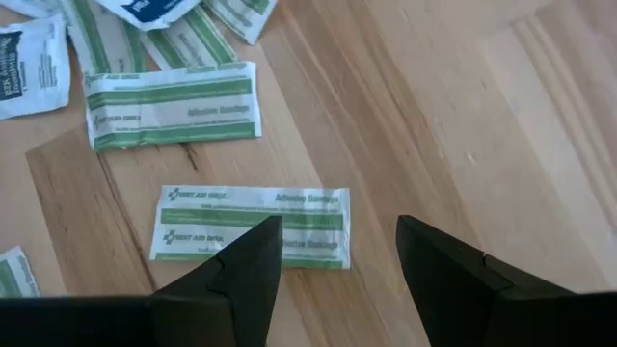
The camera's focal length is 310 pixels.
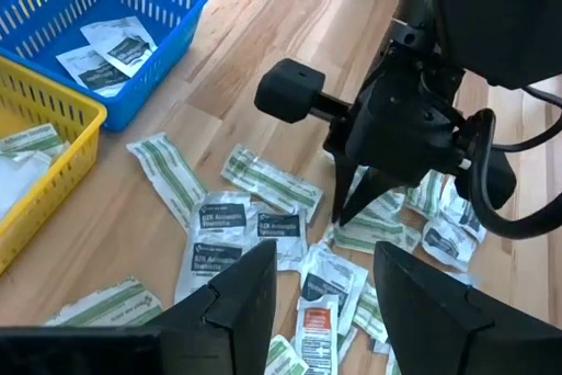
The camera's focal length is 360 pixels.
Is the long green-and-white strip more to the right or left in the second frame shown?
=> Left.
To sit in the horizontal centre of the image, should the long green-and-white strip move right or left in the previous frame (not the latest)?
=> Right.
